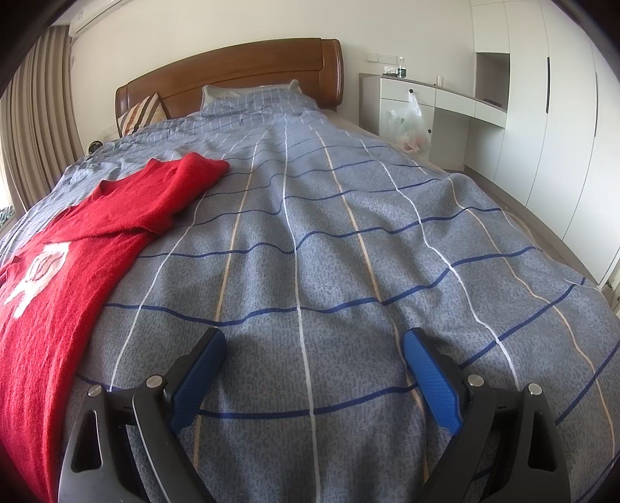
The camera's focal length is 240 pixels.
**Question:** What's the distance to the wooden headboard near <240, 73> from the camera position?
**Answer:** 1186 millimeters.

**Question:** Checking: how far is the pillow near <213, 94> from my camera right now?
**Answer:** 1139 millimeters.

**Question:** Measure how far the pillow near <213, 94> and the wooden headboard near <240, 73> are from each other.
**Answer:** 266 millimeters.

